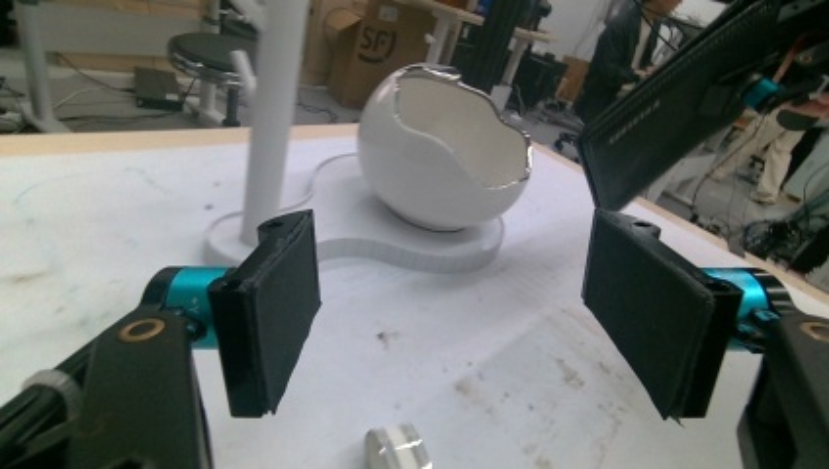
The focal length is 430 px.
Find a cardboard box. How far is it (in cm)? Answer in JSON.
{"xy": [382, 43], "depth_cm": 247.5}
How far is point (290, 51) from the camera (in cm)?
20.1
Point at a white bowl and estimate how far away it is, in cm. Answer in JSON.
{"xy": [444, 155], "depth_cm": 26.6}
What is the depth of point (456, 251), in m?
0.31
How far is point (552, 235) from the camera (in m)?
0.42
